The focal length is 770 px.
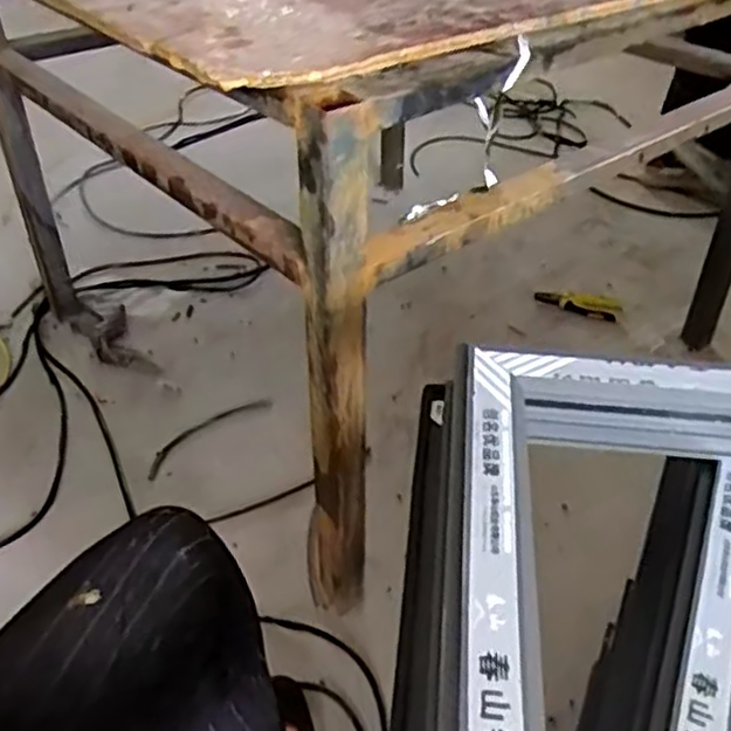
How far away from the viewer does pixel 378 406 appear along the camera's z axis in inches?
57.15

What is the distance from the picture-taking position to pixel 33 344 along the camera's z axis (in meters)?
1.524

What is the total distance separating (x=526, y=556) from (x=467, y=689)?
3.41 inches

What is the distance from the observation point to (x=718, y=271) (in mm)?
1433

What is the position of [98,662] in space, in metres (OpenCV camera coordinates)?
(-0.169, 0.188, 0.495)

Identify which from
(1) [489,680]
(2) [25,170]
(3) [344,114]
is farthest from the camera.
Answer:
(2) [25,170]

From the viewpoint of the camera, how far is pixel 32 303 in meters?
1.593

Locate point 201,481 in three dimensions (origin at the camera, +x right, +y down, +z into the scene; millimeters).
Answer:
(-274, 194, 1303)

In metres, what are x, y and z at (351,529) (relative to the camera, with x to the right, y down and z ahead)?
(-0.017, 0.204, 0.967)

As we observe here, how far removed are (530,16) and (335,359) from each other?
420 millimetres

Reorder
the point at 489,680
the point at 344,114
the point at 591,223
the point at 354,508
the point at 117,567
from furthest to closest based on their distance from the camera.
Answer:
the point at 591,223
the point at 354,508
the point at 344,114
the point at 117,567
the point at 489,680

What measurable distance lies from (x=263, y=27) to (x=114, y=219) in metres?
1.260

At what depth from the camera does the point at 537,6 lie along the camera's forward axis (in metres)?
0.838

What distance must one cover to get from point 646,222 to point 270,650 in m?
1.418

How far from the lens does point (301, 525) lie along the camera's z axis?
48.60 inches

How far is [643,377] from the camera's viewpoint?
0.541 m

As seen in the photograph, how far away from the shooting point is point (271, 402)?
56.37 inches

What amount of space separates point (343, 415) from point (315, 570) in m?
0.363

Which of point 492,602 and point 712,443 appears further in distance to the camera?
point 712,443

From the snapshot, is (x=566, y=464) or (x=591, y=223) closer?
(x=566, y=464)

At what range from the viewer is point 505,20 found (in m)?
0.801

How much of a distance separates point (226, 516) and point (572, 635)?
1.850ft

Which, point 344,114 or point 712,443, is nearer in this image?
point 712,443
